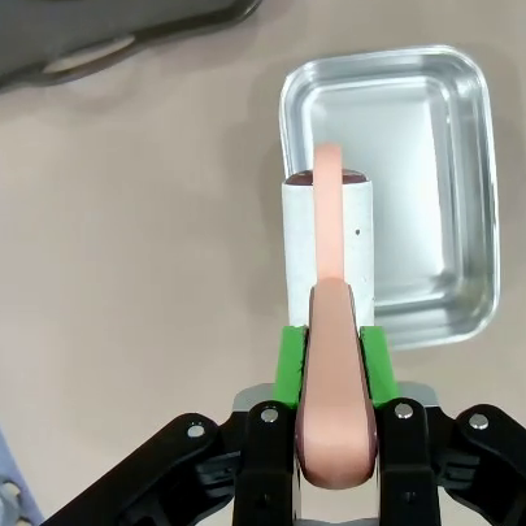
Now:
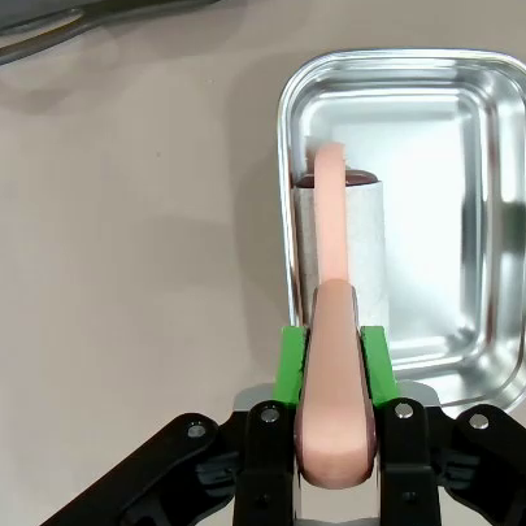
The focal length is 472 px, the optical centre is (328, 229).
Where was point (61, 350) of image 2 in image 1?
[125, 298]
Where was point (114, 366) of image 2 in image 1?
[167, 309]
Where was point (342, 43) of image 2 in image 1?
[332, 49]
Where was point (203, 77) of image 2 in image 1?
[228, 82]
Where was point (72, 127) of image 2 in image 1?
[130, 124]
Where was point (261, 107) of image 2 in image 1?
[273, 102]
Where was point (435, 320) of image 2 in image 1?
[420, 264]
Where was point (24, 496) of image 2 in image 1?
[87, 432]
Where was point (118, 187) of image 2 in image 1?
[169, 168]
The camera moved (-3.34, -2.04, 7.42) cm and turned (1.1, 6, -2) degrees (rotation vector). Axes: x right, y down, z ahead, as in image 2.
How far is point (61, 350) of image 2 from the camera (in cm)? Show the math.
Match in image 1: (125, 298)
Lens distortion: too large to triangulate
Depth ≈ 25.4 cm
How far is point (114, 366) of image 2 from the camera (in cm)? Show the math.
Match in image 1: (167, 309)
Lens distortion: too large to triangulate
Depth ≈ 25.9 cm
